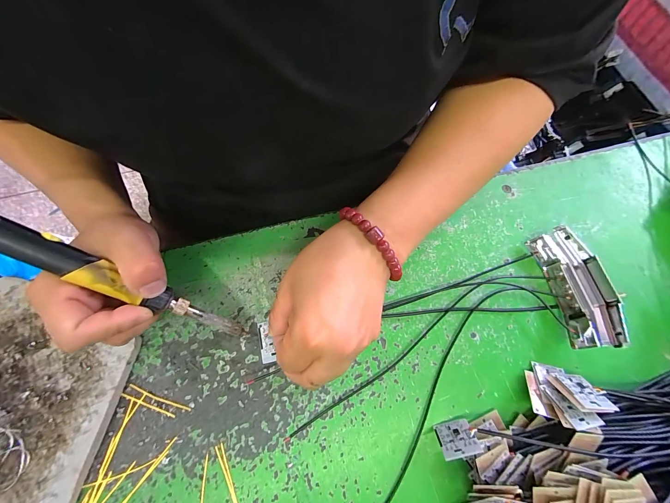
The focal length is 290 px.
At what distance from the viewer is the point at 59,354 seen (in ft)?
0.723

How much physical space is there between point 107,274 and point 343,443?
19.7 cm

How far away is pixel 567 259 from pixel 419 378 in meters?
0.164

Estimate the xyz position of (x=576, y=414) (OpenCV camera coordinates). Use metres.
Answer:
(0.166, 0.112, 0.198)

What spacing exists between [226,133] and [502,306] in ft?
0.844

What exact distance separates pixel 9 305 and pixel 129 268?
0.503 ft

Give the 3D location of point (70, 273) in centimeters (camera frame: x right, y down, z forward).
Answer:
(-15.5, 1.3, 16.9)

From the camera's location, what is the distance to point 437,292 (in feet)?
0.833

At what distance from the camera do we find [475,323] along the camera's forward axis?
24.4cm

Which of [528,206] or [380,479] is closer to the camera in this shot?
[380,479]

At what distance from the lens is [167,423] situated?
0.217 m

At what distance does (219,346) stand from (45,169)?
0.198 m

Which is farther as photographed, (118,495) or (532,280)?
(532,280)

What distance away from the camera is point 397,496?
0.203 metres

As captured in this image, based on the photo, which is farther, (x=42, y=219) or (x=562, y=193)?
(x=42, y=219)

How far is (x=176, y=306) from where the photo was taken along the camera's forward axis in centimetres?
20.0

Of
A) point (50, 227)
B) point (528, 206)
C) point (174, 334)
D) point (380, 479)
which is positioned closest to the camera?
point (380, 479)

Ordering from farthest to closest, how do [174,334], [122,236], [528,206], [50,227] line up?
[50,227], [528,206], [174,334], [122,236]

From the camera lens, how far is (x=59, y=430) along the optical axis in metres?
0.204

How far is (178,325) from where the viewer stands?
0.242m

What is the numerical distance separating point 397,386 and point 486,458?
70mm

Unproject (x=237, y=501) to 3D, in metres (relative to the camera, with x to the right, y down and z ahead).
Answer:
(-0.068, 0.174, 0.200)

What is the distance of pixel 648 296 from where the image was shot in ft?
0.841
